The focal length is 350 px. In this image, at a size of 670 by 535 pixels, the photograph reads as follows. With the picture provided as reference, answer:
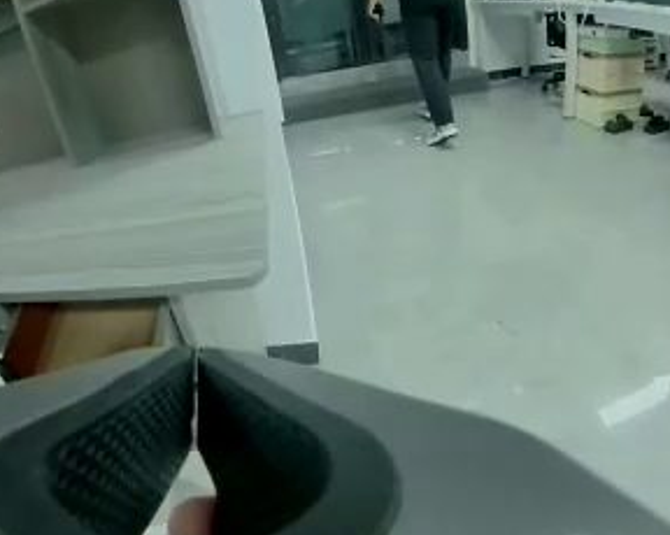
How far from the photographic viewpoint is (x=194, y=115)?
1.764 feet

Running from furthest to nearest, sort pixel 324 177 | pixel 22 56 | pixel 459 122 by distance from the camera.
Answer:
1. pixel 459 122
2. pixel 324 177
3. pixel 22 56

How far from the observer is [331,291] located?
1.278 meters

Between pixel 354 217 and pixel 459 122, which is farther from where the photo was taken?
pixel 459 122

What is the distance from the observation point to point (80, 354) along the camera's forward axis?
0.323 metres

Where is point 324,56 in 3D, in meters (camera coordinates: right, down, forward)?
(0.009, -1.879, 2.883)

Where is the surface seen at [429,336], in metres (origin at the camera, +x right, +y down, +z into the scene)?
(0.279, 0.203, 1.110)

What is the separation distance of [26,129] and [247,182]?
56.1cm

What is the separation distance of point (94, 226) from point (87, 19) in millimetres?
428

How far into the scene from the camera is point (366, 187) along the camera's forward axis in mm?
1837

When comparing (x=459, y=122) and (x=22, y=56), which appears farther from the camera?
(x=459, y=122)

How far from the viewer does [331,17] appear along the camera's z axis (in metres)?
2.671

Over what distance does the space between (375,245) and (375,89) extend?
79.38 inches

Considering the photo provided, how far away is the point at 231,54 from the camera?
0.493 metres

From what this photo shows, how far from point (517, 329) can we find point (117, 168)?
1.137 metres

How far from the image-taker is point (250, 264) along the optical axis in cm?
23.7

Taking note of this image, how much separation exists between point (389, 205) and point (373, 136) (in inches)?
36.87

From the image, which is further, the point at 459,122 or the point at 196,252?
the point at 459,122

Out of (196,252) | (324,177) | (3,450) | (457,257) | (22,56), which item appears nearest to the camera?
(3,450)

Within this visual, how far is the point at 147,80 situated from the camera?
483 mm

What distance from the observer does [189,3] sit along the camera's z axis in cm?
34.6

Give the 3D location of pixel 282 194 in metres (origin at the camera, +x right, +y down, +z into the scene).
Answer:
(-0.105, -0.152, 0.728)

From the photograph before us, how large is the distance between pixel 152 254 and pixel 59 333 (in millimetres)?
215
